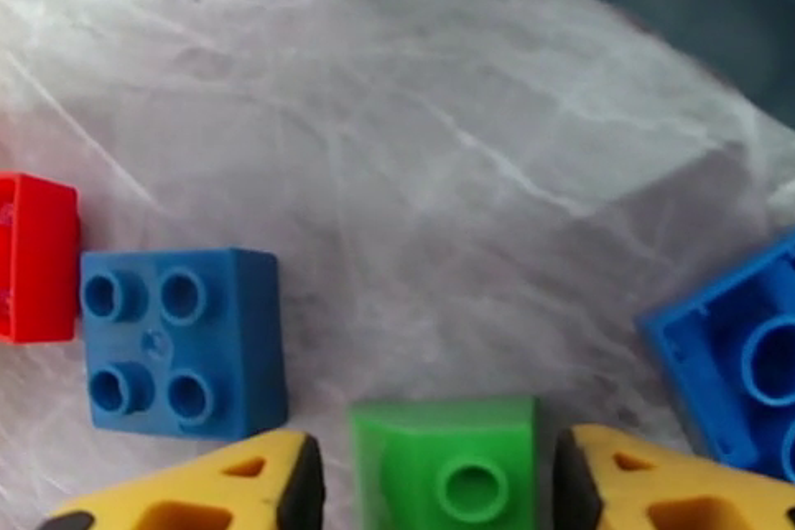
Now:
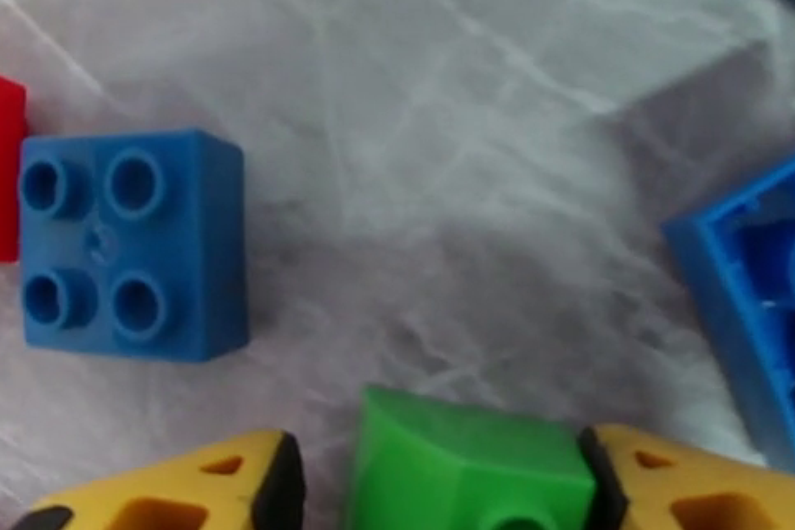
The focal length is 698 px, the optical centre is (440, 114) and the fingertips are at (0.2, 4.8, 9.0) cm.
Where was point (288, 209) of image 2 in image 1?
[309, 302]
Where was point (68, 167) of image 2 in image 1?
[122, 280]
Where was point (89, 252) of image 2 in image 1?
[145, 350]
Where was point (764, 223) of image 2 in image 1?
[724, 320]
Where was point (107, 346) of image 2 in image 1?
[163, 428]
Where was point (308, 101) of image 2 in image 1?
[324, 207]
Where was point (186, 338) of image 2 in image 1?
[230, 421]
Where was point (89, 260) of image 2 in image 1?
[146, 357]
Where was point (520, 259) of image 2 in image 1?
[510, 347]
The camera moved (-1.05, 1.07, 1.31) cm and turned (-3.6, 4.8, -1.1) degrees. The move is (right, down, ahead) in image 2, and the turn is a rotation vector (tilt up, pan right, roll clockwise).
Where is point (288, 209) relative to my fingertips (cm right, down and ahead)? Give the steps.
In image 1: (309, 302)
Lens distortion: too large to triangulate
Depth: about 10.6 cm
Right of the camera = (x - centre x) * depth / focal length = (288 - 440) * 10.6 / 698 = -2.3 cm
Down from the camera = (y - centre y) * depth / focal length = (209 - 114) * 10.6 / 698 = 1.4 cm
From the fingertips = (right, down, depth) - fingertips = (-2.3, 1.4, 10.6) - (0.2, 4.8, 9.0) = (-2.5, -3.4, 1.6) cm
Between the fingers? no
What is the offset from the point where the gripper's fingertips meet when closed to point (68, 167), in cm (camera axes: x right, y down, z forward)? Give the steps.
In image 1: (122, 280)
Lens distortion: too large to triangulate
Depth: about 8.7 cm
Right of the camera: about -5.2 cm
Down from the camera: about 0.7 cm
From the fingertips = (right, down, depth) - fingertips = (-5.2, 0.7, 8.7) - (0.2, 4.8, 9.0) = (-5.4, -4.1, -0.3) cm
Between the fingers? no
